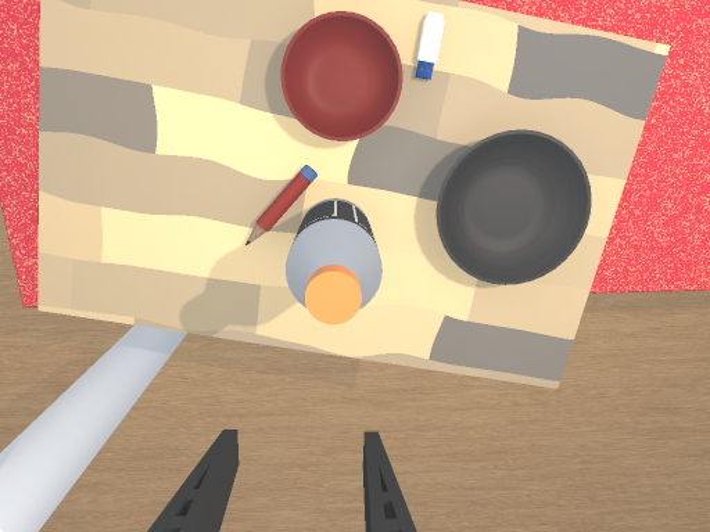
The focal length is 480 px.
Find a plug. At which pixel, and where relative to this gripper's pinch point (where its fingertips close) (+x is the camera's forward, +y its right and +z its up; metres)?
[429,45], offset (0.238, 0.071, 0.218)

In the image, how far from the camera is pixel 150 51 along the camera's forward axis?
0.370 meters

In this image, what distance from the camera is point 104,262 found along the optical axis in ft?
1.357

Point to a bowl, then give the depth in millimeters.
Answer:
[341, 76], 375 millimeters

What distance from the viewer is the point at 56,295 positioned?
0.420m

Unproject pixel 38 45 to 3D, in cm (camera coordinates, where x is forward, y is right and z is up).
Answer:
(36.8, -24.4, 17.0)

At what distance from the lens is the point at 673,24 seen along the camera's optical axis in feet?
1.243

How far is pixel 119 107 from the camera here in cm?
38.0

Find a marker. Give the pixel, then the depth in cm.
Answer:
(283, 202), 39.1 cm

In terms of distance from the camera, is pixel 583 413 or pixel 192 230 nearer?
pixel 192 230

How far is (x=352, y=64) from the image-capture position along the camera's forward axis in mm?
373

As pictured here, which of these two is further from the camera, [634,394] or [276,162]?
[634,394]

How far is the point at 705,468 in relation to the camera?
1263 mm

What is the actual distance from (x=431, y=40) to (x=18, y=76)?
12.68 inches

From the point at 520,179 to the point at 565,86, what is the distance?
80 millimetres

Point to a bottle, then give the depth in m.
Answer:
(334,254), 0.274 m

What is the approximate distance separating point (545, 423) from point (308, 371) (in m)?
0.612

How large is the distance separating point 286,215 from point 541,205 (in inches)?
8.56

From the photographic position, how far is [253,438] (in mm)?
1194

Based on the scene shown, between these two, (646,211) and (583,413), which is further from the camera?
(583,413)

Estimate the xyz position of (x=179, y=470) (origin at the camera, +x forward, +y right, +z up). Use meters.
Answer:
(1.212, -0.444, -0.517)
